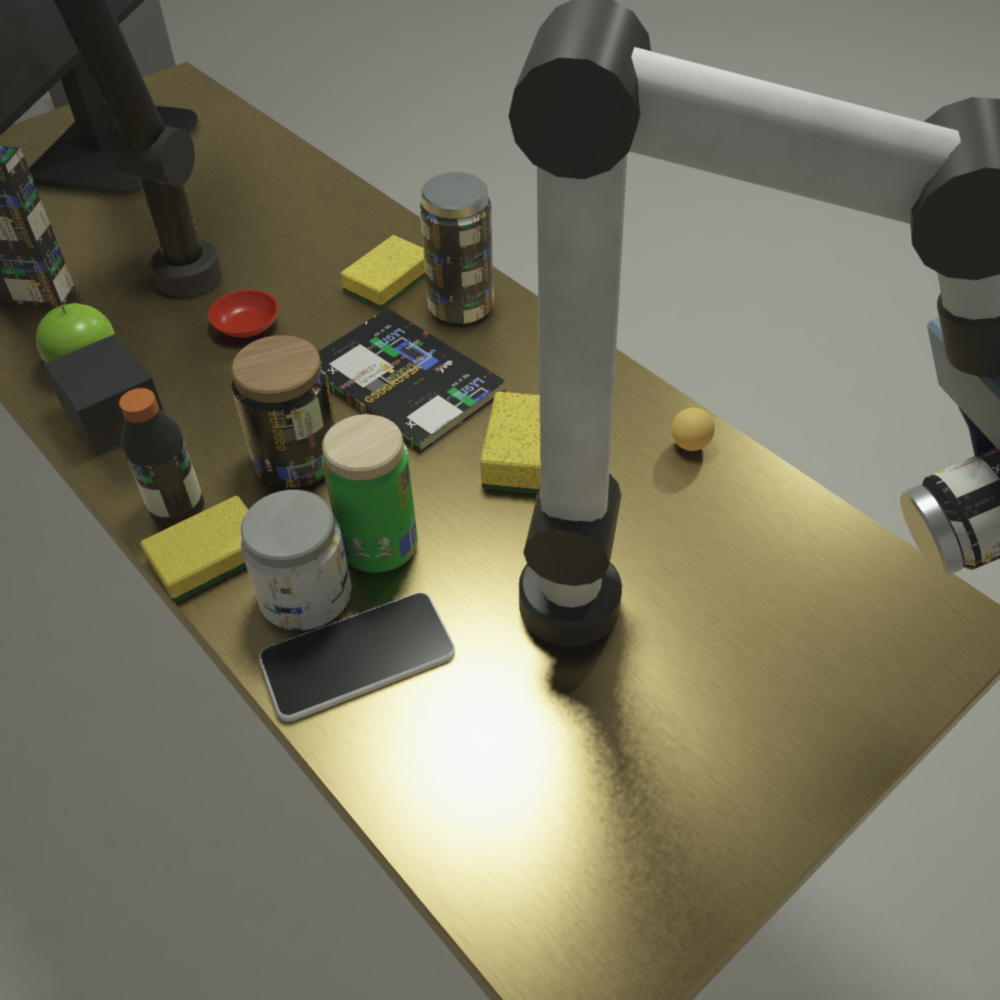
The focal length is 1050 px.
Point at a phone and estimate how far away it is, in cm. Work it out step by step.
Position in the image: (355, 656)
Edges: (269, 688), (442, 621)
Size in pixels = √((442 - 269)² + (688 - 621)²) = 186 px
Physical size ≈ 15.6 cm
Depth = focal length · physical size / size in pixels = 1050 · 15.6 / 186 = 88.1 cm
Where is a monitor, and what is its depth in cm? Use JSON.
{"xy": [50, 60], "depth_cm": 129.9}
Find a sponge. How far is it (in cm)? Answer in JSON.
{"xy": [198, 549], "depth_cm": 94.5}
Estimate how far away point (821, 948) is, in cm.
162.2
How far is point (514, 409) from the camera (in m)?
1.043
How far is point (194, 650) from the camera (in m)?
2.014
